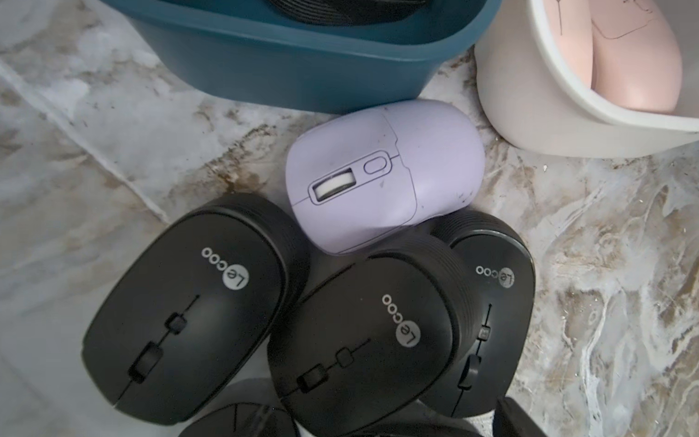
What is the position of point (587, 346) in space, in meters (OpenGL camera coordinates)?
(0.145, -0.073, -0.170)

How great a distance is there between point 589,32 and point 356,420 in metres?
0.224

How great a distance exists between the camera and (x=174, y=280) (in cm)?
12.4

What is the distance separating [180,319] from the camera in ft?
0.401

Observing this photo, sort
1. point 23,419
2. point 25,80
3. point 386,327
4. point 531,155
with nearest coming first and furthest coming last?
point 386,327
point 23,419
point 25,80
point 531,155

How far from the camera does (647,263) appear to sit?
0.185 m

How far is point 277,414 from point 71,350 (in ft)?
0.300

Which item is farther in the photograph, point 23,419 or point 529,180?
point 529,180

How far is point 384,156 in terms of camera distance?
13.5 cm

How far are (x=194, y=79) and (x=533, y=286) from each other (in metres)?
0.185

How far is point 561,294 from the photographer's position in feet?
0.570

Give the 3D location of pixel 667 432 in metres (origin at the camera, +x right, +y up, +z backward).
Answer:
(0.200, -0.125, -0.166)

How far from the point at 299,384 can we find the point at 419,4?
7.49 inches

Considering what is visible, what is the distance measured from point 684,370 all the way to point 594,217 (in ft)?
0.366

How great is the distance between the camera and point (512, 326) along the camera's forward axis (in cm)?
14.0

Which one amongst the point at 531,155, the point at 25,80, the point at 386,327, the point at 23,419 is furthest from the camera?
the point at 531,155

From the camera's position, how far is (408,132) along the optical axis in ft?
0.453

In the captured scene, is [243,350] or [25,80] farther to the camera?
[25,80]

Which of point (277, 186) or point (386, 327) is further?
point (277, 186)

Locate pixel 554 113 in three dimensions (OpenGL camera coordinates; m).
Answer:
(0.096, 0.045, -0.139)

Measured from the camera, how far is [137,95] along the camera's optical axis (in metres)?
0.165

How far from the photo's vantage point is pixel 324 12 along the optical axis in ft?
0.548

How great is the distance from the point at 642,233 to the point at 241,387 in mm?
258
